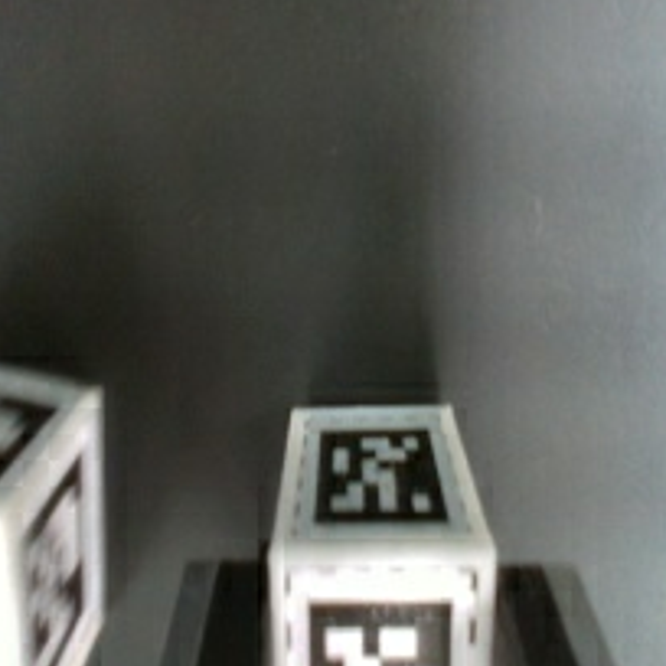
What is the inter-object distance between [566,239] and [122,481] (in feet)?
0.294

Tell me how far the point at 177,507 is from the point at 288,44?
0.183 feet

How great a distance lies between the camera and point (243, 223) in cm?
9.5

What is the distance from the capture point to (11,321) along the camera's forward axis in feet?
0.324

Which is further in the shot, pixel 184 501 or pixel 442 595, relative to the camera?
pixel 184 501

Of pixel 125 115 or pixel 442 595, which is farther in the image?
pixel 125 115

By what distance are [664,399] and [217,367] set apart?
3.43 inches

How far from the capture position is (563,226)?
3.73 inches

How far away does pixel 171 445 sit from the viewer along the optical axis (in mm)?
103

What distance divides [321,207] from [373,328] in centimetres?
1.6

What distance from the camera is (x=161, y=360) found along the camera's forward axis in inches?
3.93

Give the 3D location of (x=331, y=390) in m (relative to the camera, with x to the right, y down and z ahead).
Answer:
(0.000, 0.006, 0.101)

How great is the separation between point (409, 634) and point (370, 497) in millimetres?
12

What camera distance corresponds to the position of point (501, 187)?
9.4 centimetres

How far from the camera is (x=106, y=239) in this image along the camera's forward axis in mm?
96

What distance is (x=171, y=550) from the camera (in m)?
0.107

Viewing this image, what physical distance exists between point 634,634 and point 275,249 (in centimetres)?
8.8

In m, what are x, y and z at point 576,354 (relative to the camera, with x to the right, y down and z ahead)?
(0.047, 0.002, 0.099)

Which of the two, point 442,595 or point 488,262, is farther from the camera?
point 488,262

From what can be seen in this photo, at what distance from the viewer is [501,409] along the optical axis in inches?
3.97

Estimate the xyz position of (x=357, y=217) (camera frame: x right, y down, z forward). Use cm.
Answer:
(0.5, -1.2, 9.5)
